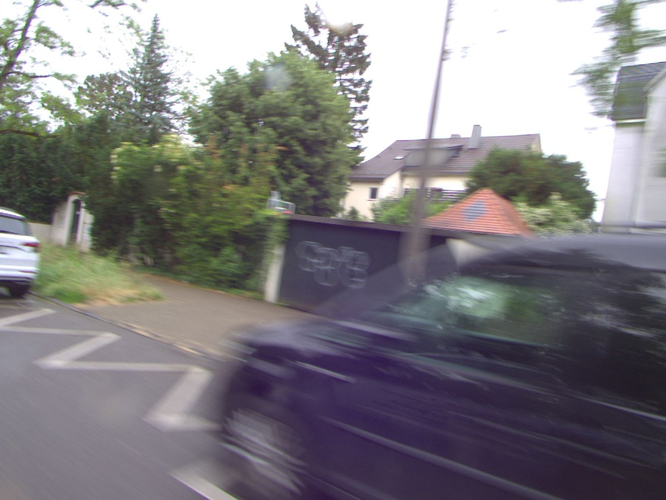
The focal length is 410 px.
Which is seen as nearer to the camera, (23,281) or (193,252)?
(23,281)

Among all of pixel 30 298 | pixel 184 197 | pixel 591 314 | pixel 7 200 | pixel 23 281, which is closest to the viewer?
pixel 591 314

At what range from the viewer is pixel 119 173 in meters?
14.5

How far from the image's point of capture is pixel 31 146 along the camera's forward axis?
18872mm

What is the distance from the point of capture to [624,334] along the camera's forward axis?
1.61 m

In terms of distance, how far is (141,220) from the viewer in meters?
14.2

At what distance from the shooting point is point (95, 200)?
52.8ft

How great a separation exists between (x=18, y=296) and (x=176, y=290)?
3503mm

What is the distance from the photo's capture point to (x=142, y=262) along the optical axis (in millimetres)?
14520

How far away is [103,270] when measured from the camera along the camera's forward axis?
942 cm

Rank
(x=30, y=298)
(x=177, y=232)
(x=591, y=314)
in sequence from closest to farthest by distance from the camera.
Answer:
(x=591, y=314), (x=30, y=298), (x=177, y=232)

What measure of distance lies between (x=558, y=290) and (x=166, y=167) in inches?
507

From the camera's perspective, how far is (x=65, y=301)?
8143 millimetres

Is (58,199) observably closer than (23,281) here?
No

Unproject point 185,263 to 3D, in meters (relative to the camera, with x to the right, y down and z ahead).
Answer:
(-4.53, 0.41, 13.05)

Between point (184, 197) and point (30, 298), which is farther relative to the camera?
point (184, 197)

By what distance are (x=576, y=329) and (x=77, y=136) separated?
22524 mm

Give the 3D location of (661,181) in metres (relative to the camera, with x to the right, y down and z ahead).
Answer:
(3.15, -0.63, 3.76)

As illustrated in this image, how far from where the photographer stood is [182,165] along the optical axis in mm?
13396

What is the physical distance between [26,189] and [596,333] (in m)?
22.7

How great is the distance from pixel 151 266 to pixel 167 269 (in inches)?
25.5

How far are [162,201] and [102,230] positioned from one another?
15.1 feet

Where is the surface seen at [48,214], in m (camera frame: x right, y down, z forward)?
(-13.28, -1.56, 20.16)
